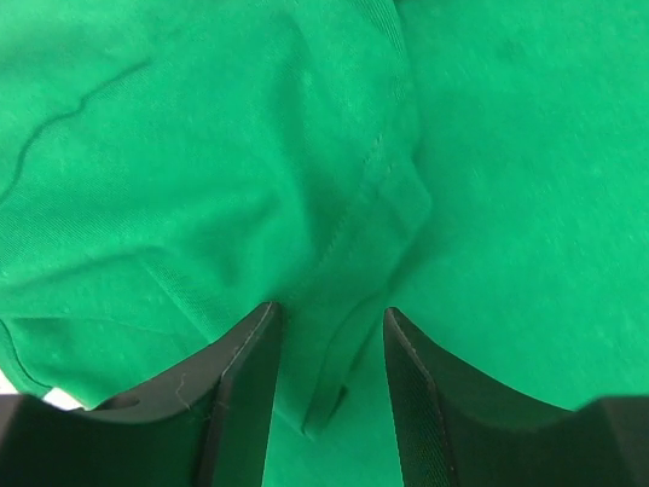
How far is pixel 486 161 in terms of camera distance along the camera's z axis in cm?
14.7

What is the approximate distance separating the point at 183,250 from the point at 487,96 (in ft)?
0.365

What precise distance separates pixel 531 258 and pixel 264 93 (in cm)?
9.9

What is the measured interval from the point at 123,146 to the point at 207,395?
0.114 metres

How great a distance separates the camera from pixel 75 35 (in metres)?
0.156

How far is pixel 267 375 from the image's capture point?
124 mm

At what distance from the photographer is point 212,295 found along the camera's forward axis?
17.1cm

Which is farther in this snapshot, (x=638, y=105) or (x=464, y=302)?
(x=464, y=302)

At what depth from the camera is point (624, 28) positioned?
0.131 meters

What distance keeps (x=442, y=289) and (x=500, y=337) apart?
0.026 meters

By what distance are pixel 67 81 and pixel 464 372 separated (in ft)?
0.515

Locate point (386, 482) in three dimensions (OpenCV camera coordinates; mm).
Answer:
(24, 95, 183)

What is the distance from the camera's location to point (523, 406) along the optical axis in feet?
0.233

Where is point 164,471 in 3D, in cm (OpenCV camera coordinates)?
(-1.8, 2.6, 5.3)

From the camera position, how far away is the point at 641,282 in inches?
5.70

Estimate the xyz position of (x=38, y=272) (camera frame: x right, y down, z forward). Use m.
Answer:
(-0.105, 0.011, 0.175)

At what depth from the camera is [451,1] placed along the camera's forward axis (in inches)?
5.44

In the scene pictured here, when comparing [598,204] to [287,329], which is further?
[287,329]

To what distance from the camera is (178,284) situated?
173 mm

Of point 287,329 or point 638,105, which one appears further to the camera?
point 287,329

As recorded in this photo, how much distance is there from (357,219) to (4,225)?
0.428 ft
